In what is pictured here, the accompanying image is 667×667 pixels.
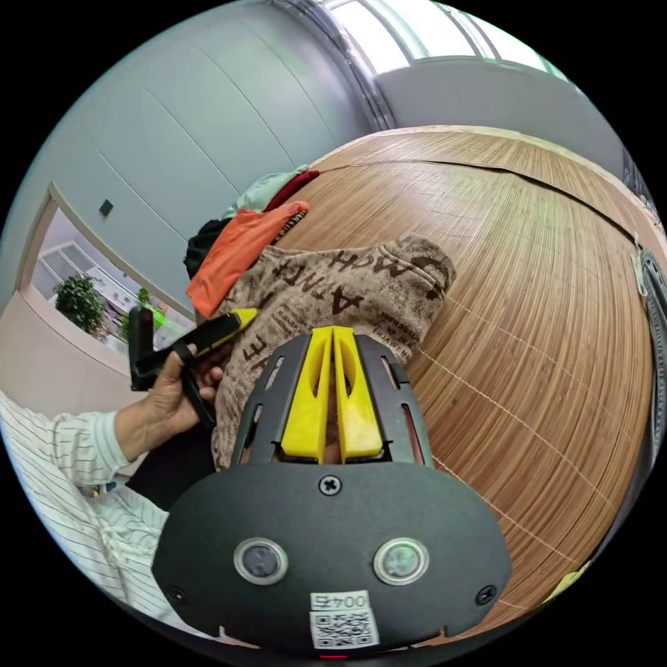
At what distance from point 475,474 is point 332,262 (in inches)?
10.87

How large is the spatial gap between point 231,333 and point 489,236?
0.384 meters

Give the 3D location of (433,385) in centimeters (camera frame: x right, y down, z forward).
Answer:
(8.8, 4.2, 16.2)

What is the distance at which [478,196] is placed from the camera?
242 mm

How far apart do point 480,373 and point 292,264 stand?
0.276 meters

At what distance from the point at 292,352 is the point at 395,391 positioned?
0.054 metres

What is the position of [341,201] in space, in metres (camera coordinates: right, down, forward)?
(0.012, -0.347, 0.417)

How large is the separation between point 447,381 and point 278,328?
0.189 meters

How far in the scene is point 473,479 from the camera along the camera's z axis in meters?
0.109

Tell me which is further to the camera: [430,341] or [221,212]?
[221,212]

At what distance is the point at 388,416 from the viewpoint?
0.069 metres

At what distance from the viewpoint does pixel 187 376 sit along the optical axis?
8.22 inches

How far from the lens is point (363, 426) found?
67 millimetres

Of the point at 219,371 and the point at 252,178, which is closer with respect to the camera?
the point at 219,371

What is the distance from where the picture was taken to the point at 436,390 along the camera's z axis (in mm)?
159

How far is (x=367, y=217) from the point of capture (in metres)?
0.332

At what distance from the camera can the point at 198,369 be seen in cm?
22.6

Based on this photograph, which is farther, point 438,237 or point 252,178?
point 252,178

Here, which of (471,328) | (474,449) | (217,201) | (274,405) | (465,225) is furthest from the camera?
(217,201)

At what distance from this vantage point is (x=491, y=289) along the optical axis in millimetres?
173

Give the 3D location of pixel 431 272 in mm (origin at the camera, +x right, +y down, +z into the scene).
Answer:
(87, -62, 158)

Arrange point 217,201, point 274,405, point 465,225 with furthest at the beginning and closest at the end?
point 217,201, point 465,225, point 274,405

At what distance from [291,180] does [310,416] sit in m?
0.900
